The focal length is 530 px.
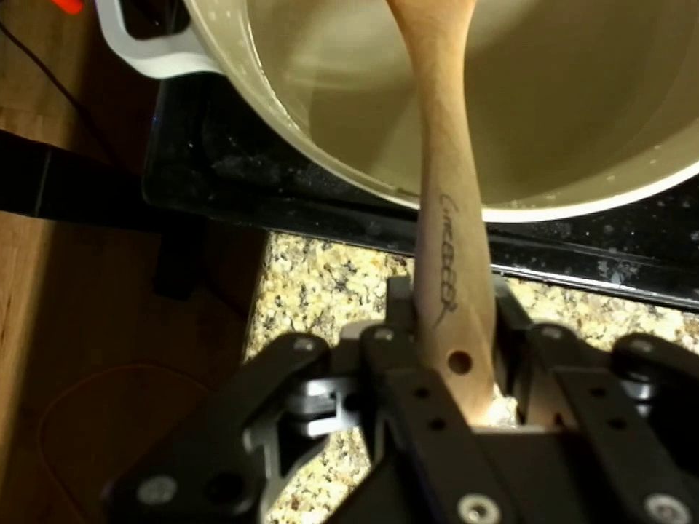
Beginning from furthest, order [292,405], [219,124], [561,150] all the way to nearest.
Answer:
[219,124]
[561,150]
[292,405]

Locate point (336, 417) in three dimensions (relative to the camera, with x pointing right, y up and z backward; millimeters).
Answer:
(-3, -35, -120)

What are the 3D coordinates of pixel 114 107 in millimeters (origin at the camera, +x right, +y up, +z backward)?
(-515, 340, -1174)

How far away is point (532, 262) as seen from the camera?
0.302 meters

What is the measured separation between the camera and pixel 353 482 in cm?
35.8

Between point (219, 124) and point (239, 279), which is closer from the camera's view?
point (219, 124)

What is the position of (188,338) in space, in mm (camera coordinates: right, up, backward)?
(-357, -171, -1188)

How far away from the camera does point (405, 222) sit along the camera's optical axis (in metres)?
0.300

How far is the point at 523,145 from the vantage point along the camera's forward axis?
0.285m

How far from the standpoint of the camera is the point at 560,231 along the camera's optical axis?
0.304 m

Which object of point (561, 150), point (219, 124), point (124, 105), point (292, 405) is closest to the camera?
point (292, 405)

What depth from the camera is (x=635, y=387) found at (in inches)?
4.56

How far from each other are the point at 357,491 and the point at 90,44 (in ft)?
4.396

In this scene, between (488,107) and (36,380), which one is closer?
(488,107)

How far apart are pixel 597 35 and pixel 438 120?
170mm

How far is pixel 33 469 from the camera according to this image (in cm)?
122.6

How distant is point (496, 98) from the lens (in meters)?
0.289

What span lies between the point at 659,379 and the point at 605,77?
0.710ft

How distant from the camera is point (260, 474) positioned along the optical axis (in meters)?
0.090

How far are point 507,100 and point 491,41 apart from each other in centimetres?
3.3

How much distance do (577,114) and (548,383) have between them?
21.4cm

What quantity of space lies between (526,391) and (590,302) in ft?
0.810

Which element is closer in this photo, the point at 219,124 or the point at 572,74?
the point at 572,74
